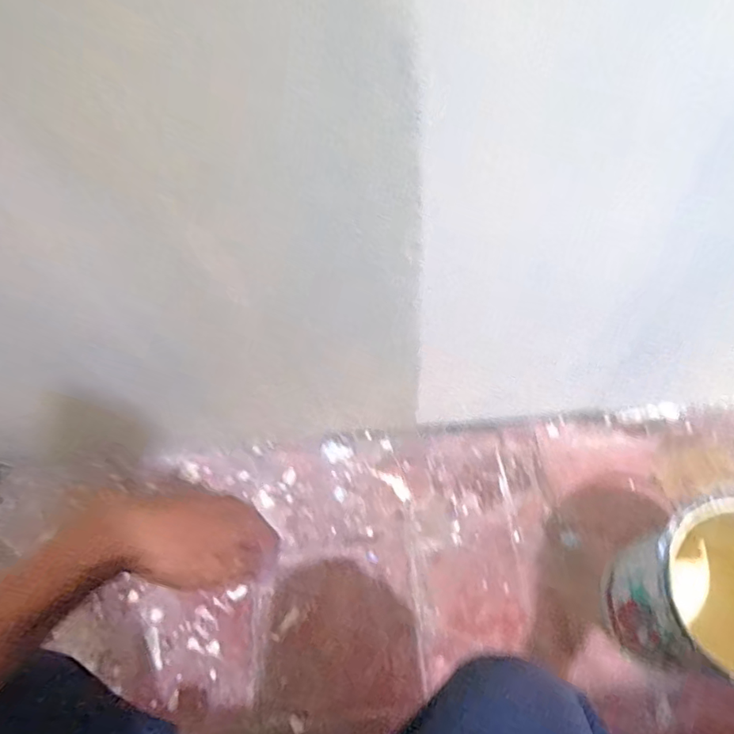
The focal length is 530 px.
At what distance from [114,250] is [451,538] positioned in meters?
0.495

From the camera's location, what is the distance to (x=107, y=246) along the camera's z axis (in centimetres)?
48.7

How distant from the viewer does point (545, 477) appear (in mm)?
717

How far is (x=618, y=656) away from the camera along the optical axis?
595 mm

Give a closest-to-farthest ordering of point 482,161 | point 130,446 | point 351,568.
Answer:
point 482,161 → point 351,568 → point 130,446

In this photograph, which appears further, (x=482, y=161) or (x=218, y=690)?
(x=218, y=690)

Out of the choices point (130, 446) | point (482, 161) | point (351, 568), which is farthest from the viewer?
point (130, 446)

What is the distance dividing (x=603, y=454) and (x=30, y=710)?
68.1cm

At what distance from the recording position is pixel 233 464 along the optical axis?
755mm

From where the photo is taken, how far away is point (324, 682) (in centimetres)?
60.7

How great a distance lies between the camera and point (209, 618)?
0.651m

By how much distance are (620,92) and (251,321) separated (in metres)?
0.413

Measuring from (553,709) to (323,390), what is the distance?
0.478 m

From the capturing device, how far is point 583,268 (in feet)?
1.630

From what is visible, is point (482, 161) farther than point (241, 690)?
No

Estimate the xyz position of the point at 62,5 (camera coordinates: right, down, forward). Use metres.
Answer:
(-0.195, -0.233, 0.407)

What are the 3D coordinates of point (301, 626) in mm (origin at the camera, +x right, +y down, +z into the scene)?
(-80, 322, 643)

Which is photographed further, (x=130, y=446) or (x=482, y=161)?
(x=130, y=446)

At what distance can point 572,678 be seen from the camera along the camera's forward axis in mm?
593

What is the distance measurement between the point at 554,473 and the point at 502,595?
0.186 metres

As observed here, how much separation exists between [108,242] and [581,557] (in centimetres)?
63.2

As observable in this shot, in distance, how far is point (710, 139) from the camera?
1.244 ft

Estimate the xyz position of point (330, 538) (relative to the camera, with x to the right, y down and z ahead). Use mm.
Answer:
(-46, 228, 693)
